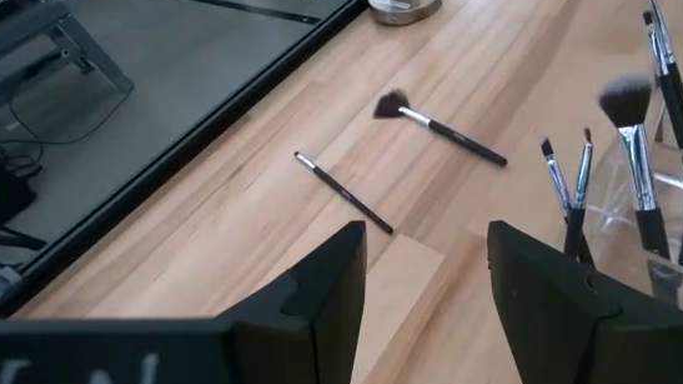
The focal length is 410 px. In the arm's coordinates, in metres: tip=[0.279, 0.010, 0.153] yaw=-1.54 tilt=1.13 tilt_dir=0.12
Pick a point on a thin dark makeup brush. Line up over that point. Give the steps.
Thin dark makeup brush: at (681, 123)
Where the gripper would land: below the picture
Gap right in the picture: about 0.154 m
Gap up in the picture: about 0.132 m
Picture right, in the arm's axes = (cos(yaw), sin(yaw)) = (cos(-1.54), sin(-1.54)) = (0.031, -1.000)
Picture up, in the arm's axes = (-sin(yaw), cos(yaw)) = (1.000, 0.031)
Move = gap right * picture right + gap up * picture up = 0.154 * (0.031, -1.000) + 0.132 * (1.000, 0.031) = (0.137, -0.150) m
Target = tip + move = (0.279, 0.010) + (0.137, -0.150) = (0.416, -0.140) m
Length of the move = sqrt(0.137^2 + (-0.150)^2) = 0.203 m
Lined up already (within 0.02 m)? 0.203 >= 0.02, so no
